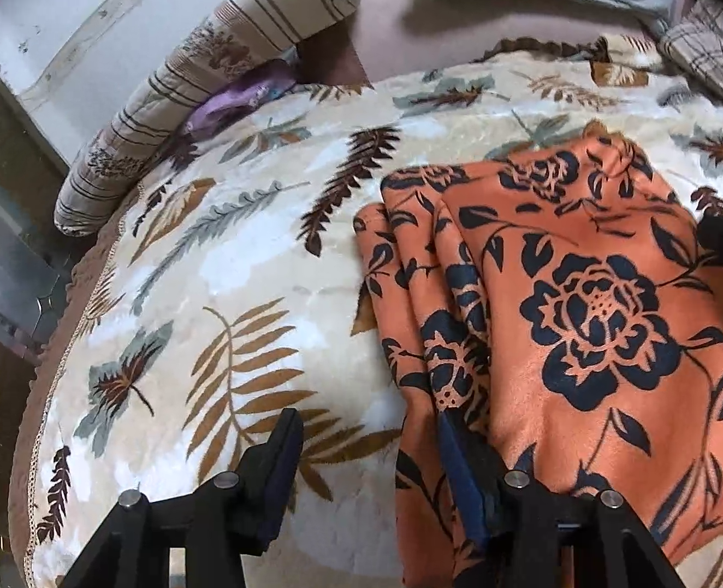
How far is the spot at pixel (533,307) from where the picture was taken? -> Around 4.5 inches.
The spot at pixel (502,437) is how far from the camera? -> Around 3.8 inches.
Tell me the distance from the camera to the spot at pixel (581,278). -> Around 4.7 inches.
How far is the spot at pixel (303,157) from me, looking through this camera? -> Around 15.4 inches.
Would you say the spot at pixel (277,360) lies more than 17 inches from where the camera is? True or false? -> False.
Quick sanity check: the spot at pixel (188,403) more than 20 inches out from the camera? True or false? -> False.
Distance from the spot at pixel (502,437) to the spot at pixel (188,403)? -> Around 8.4 inches.
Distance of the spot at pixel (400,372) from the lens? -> Around 6.1 inches.
